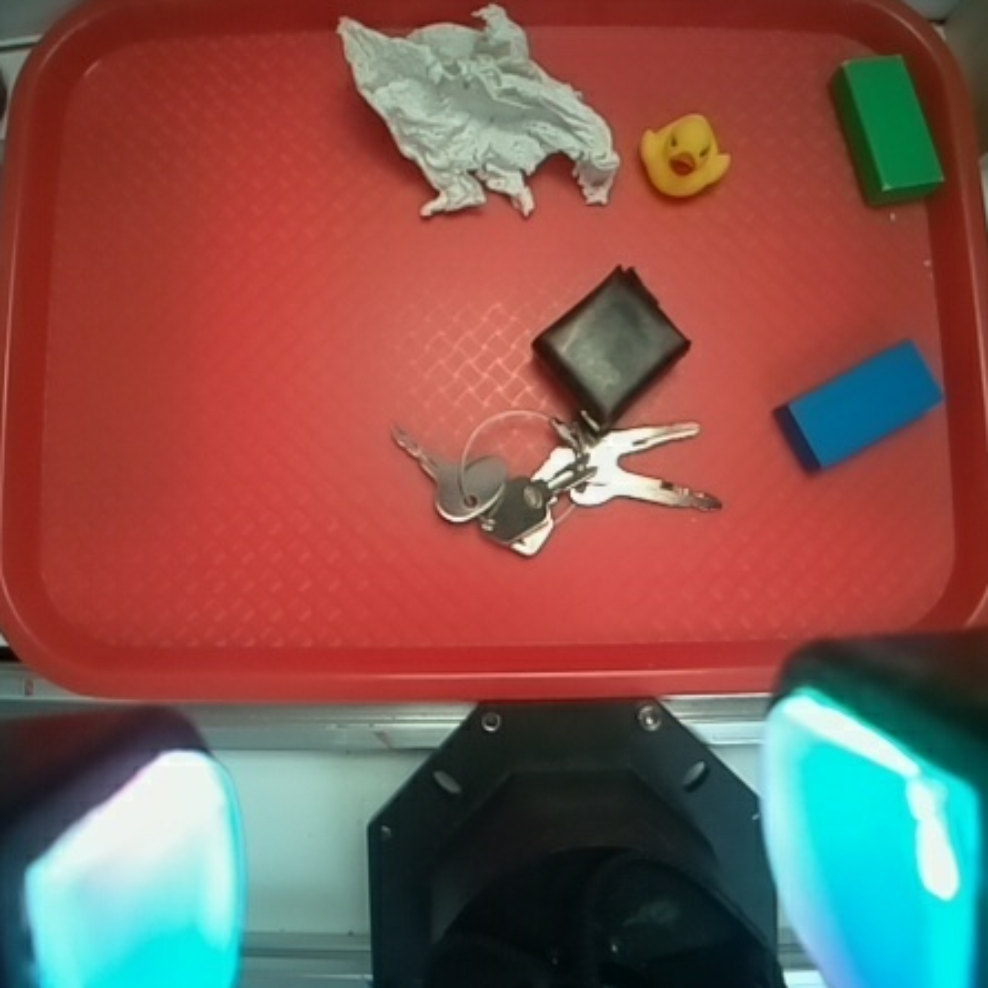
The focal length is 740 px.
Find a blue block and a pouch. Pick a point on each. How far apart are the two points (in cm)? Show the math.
Blue block: pixel (858, 405), depth ≈ 28.8 cm
Pouch: pixel (611, 347), depth ≈ 28.0 cm
Offset across the image ≈ 10.2 cm
Depth offset = 28.8 - 28.0 = 0.8 cm
Distance = √(offset across the image² + depth offset²) = √(10.2² + 0.8²) = 10.2 cm
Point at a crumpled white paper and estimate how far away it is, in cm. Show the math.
Position in the image: (476, 112)
Edge pixels: (472, 27), (487, 195)
Apparent size = √((487 - 472)² + (195 - 27)²) = 169 px
True size ≈ 7.0 cm
Depth = focal length × true size / apparent size = 740 × 7.0 / 169 = 30.7 cm
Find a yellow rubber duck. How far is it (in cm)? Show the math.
Position in the image: (682, 158)
Edge pixels: (670, 123), (698, 193)
Apparent size = √((698 - 670)² + (193 - 123)²) = 75 px
True size ≈ 3.0 cm
Depth = focal length × true size / apparent size = 740 × 3.0 / 75 = 29.6 cm
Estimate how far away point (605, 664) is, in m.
0.284
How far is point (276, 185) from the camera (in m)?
0.309
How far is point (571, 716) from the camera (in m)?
0.280
